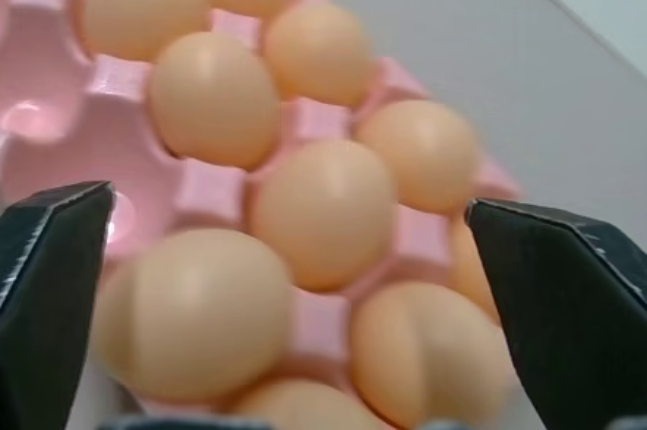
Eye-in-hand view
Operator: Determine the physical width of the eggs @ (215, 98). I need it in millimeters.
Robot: 42 millimeters
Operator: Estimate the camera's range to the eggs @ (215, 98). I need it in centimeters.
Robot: Estimated at 16.5 centimeters.
